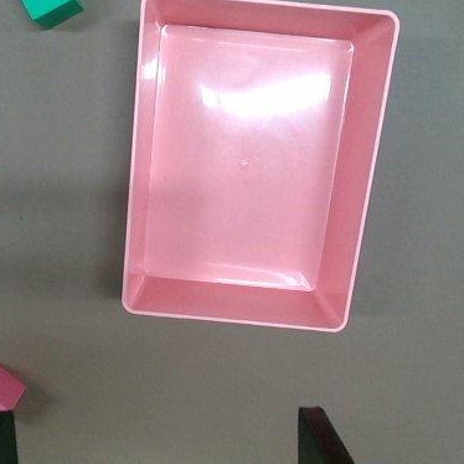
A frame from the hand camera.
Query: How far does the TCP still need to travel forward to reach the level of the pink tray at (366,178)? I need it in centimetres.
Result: About 33.2 centimetres.
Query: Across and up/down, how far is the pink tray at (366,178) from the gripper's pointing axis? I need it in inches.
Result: Move 7.6 inches right and 3.3 inches up.
